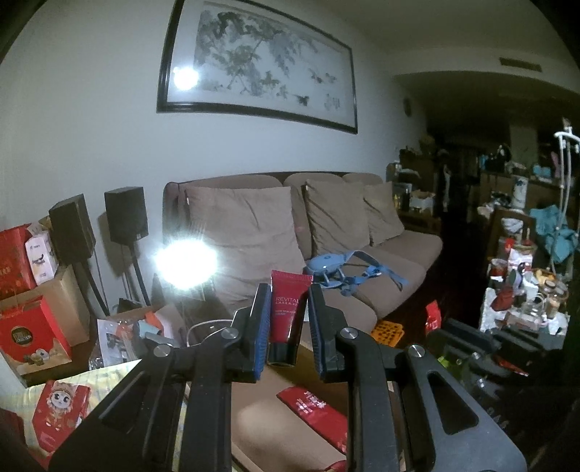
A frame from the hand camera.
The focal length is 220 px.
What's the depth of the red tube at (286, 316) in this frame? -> 11cm
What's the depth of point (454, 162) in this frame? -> 321cm
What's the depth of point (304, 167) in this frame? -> 156cm
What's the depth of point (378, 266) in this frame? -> 111cm
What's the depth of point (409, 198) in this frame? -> 202cm
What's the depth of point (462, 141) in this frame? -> 302cm
